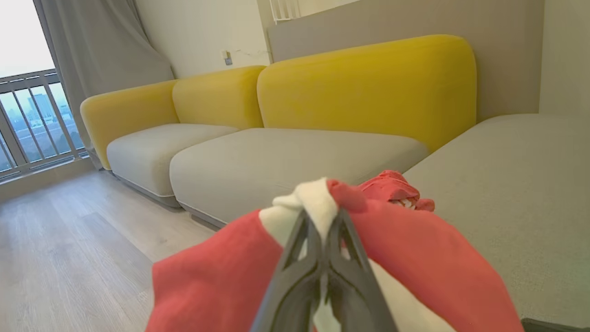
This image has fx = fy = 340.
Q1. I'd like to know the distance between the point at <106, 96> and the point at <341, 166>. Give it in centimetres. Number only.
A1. 236

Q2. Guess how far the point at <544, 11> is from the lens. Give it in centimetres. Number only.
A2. 117

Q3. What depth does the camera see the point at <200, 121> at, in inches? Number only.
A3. 104

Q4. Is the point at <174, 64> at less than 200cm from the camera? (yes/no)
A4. no

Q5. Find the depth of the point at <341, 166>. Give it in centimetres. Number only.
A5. 100

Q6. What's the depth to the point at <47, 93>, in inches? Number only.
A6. 131

